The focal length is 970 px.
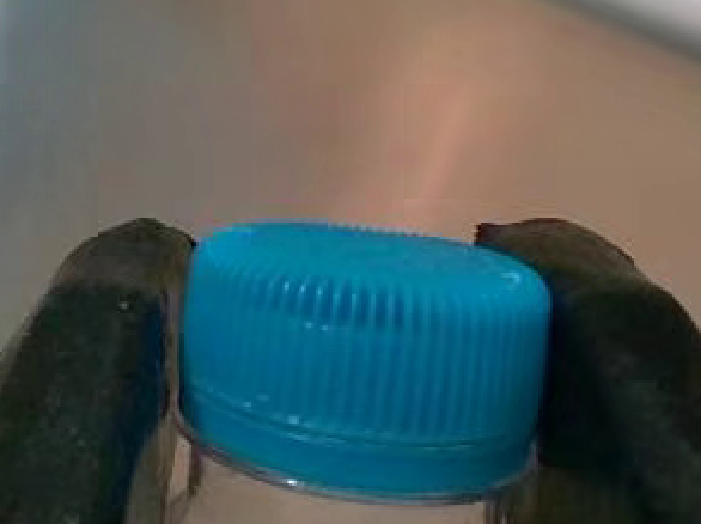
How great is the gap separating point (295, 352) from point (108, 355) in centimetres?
1.4

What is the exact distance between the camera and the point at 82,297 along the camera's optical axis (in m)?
0.076

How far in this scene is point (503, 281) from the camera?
0.079 meters

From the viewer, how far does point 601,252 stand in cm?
8.9

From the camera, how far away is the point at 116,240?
87 millimetres

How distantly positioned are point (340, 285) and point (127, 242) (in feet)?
0.074

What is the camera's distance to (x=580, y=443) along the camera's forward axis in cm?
7.7

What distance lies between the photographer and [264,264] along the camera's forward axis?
3.06 inches

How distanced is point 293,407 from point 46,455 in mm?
20

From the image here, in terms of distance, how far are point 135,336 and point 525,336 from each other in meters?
0.031

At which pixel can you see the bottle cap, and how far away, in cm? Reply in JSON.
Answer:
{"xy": [364, 355], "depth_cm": 7.3}

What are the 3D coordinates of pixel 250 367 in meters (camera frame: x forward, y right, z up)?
(0.075, -0.008, -0.008)

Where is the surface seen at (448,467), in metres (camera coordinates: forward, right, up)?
(0.076, 0.007, -0.016)

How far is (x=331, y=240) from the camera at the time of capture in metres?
0.083

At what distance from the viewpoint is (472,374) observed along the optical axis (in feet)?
0.247
